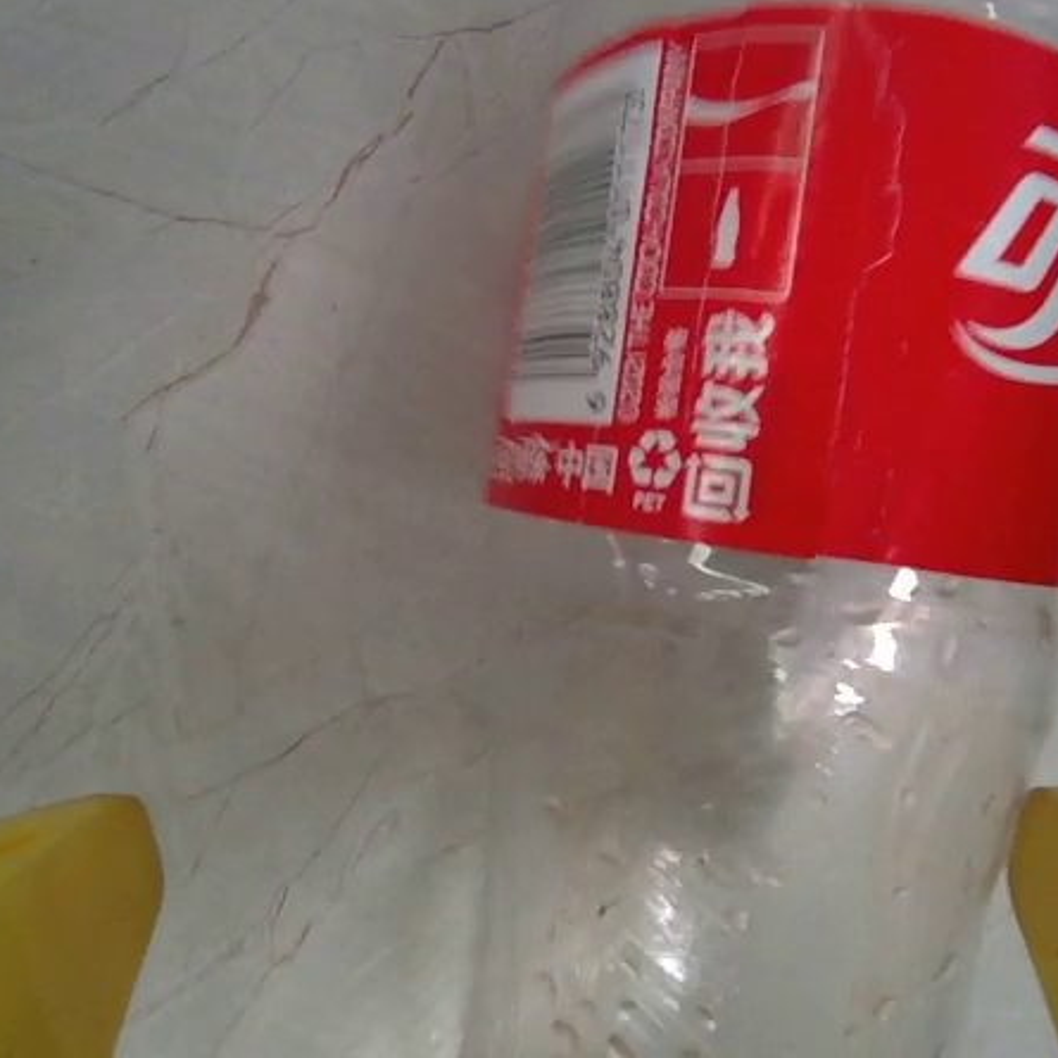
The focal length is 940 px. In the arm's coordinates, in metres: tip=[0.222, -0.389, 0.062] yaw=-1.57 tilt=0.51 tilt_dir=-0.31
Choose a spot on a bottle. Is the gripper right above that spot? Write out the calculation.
Bottle: at (826, 393)
Where the gripper would land: (581, 843)
Gap right in the image: about 0.016 m
Gap up in the image: about 0.042 m
Image right, in the arm's axes = (cos(yaw), sin(yaw)) = (cos(-1.57), sin(-1.57)) = (0.001, -1.000)
Image up, in the arm's axes = (-sin(yaw), cos(yaw)) = (1.000, 0.001)
Move = gap right * image right + gap up * image up = 0.016 * (0.001, -1.000) + 0.042 * (1.000, 0.001) = (0.042, -0.016) m
New position = tip + move = (0.222, -0.389) + (0.042, -0.016) = (0.264, -0.405) m
Length of the move = sqrt(0.042^2 + (-0.016)^2) = 0.045 m
Lined up (within 0.02 m)? 0.045 >= 0.02, so no
